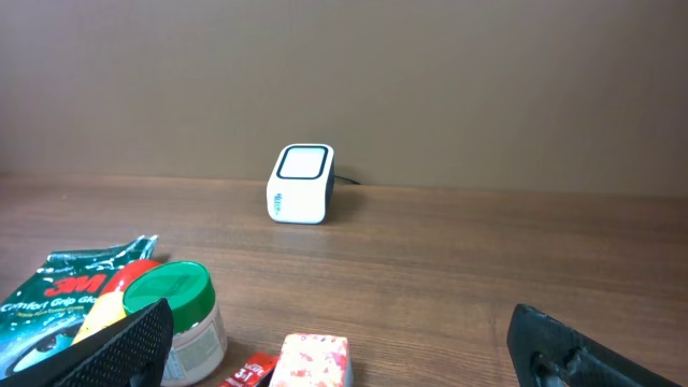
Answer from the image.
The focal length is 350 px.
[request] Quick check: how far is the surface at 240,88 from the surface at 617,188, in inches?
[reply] Roughly 25.6 in in a straight line.
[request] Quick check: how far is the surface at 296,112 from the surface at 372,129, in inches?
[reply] Roughly 5.4 in in a straight line.
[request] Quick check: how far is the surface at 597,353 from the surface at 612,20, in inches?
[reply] Roughly 22.6 in in a straight line.
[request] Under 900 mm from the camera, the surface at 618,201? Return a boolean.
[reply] true
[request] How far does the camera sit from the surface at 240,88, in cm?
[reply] About 61.1 cm.
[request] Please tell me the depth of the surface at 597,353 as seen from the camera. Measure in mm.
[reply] That's 66 mm.
